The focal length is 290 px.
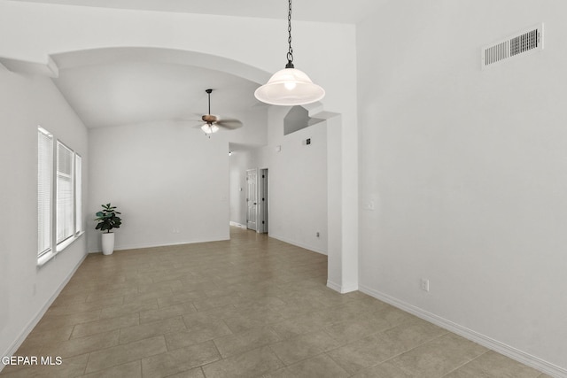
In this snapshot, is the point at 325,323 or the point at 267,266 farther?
the point at 267,266

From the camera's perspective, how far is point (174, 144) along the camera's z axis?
784 centimetres

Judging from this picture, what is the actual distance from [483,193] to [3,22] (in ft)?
14.4

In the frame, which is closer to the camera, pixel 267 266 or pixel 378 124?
pixel 378 124

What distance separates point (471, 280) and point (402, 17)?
289 cm

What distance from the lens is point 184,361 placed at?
94.7 inches

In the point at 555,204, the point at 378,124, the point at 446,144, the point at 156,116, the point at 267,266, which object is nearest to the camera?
the point at 555,204

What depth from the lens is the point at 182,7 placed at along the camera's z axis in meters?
2.97

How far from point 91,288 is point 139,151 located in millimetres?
4007

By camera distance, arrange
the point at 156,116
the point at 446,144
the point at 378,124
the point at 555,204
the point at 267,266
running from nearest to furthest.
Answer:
the point at 555,204 < the point at 446,144 < the point at 378,124 < the point at 267,266 < the point at 156,116

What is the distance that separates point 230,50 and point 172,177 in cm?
527

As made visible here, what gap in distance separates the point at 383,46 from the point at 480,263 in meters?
2.68

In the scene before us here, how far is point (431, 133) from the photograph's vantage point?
306 cm

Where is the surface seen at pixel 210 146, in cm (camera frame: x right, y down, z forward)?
(-205, -119, 825)

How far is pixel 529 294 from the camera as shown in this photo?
7.59 feet

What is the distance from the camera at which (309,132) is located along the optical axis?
22.8ft

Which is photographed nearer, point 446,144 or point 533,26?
point 533,26

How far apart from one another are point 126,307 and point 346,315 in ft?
8.66

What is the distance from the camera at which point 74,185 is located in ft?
17.7

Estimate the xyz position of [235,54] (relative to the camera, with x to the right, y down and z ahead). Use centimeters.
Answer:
(-53, -149, 325)

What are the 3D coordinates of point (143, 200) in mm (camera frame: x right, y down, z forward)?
(-3565, 292, 7477)

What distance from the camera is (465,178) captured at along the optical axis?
9.01ft

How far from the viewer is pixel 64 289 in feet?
14.0
